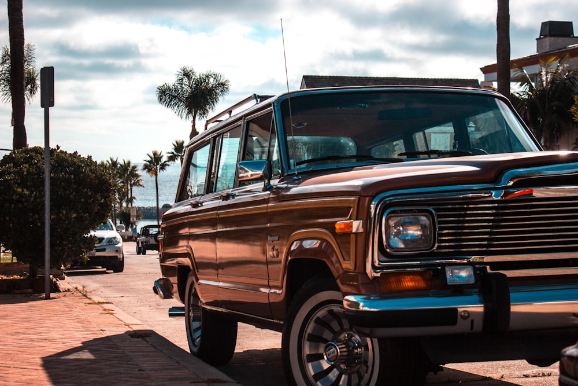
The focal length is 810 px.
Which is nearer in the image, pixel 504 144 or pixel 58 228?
pixel 504 144

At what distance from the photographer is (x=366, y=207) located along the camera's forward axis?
4258mm

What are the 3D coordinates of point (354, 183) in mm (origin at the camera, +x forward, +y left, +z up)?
(4449, -360, 51)

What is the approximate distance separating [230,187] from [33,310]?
18.8 feet

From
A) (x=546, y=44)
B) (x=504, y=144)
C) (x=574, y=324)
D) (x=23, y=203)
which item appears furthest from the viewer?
(x=546, y=44)

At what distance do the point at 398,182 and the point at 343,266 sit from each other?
55cm

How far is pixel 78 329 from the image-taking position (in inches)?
358

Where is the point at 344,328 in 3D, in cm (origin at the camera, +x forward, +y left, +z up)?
(459, -32, -77)

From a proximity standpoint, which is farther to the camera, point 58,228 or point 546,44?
point 546,44

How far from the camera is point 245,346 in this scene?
8656 mm

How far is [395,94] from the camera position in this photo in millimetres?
5965

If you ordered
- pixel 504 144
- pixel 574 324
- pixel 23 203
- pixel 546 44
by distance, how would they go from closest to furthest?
1. pixel 574 324
2. pixel 504 144
3. pixel 23 203
4. pixel 546 44

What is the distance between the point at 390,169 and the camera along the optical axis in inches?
185

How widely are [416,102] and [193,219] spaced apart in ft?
8.41

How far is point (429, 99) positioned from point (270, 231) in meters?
1.60

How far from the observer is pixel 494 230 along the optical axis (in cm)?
423

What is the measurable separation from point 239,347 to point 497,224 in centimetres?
491

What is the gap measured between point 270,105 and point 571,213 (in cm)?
250

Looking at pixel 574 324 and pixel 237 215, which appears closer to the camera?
pixel 574 324

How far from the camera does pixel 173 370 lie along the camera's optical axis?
6.40 m

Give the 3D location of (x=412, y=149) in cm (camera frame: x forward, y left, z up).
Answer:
(558, -85, 30)

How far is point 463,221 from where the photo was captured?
4.23 m

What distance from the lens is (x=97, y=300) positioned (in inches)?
521
